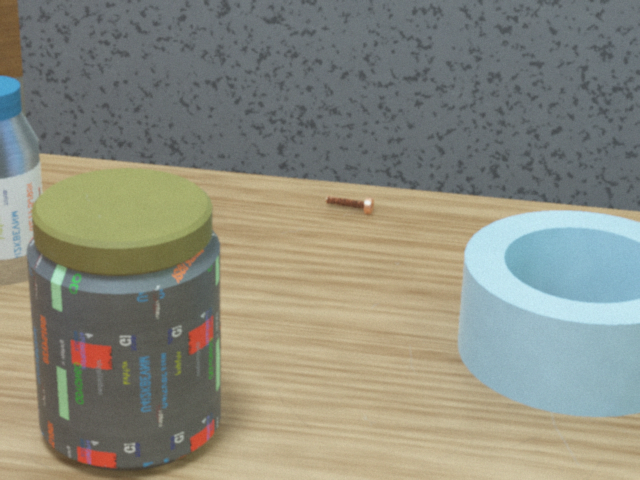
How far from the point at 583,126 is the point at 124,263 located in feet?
2.27

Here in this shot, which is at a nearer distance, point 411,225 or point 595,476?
point 595,476

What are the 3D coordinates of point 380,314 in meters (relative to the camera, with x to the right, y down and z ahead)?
(0.030, 0.037, 0.722)

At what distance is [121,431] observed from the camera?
1.916 feet

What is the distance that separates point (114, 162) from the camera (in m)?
0.88

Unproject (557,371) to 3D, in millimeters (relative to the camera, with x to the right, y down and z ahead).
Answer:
(105, 58, 638)

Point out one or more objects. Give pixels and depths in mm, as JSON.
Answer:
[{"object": "bolt", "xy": [352, 203], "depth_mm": 823}, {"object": "jar", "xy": [125, 317], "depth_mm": 560}]

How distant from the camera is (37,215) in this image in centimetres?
56.9

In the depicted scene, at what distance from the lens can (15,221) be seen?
28.55 inches

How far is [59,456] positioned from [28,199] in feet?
0.55

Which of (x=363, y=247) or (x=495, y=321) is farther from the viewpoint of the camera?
(x=363, y=247)

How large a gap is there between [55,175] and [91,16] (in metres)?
0.38

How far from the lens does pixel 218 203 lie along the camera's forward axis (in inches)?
32.74

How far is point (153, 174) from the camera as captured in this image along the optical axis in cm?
60.6

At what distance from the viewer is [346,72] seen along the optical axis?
118.9 centimetres

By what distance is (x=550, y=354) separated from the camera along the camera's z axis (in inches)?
25.03

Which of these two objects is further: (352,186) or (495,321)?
(352,186)

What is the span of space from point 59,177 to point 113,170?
10.16 inches
